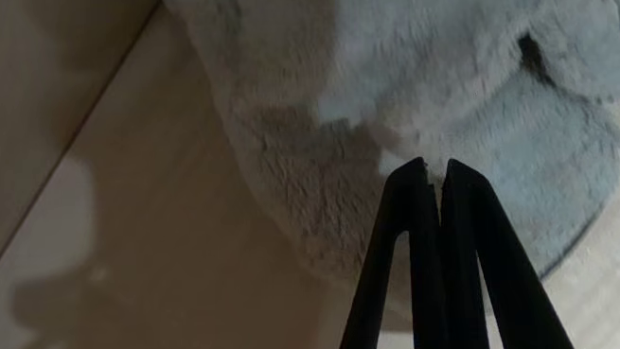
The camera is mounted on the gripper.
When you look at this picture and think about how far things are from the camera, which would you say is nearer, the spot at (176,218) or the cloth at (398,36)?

The cloth at (398,36).

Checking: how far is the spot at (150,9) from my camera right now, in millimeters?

215 mm.

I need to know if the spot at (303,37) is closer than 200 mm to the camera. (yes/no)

Yes.

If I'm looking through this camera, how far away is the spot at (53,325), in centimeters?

22.4 cm.

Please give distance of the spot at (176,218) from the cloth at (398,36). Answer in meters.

0.109 m.

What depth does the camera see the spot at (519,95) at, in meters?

0.164 m.

